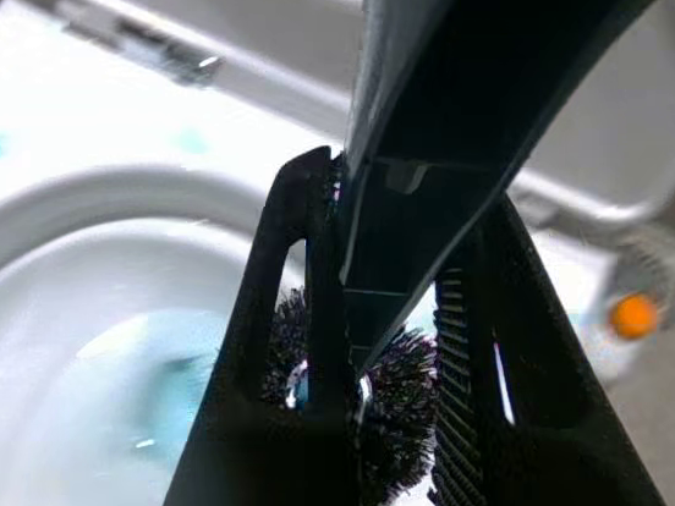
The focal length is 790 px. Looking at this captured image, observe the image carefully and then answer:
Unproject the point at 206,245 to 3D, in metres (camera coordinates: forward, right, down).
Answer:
(0.516, -0.086, -0.006)

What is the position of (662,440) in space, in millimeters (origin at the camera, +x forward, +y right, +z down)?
(845, 338, 195)

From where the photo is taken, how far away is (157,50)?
18.20 inches

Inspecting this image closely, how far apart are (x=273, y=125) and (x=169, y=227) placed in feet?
0.329

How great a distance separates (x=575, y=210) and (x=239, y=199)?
19.1 cm

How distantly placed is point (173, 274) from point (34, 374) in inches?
4.59

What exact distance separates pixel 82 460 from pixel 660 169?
0.421 m

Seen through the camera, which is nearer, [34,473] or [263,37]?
[263,37]

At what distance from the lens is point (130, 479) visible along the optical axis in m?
0.567

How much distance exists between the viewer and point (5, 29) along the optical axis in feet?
1.578

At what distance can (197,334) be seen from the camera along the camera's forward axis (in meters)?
0.586

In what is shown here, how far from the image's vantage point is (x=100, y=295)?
53.6cm

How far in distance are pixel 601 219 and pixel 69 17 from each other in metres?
0.332

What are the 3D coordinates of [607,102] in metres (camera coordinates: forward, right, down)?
(0.367, 0.124, -0.070)

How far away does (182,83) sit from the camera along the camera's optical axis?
47.5 centimetres

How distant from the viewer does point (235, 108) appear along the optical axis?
1.552 ft

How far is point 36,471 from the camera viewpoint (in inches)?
21.21

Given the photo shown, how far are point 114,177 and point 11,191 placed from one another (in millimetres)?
58

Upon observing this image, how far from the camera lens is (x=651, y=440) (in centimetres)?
84.4
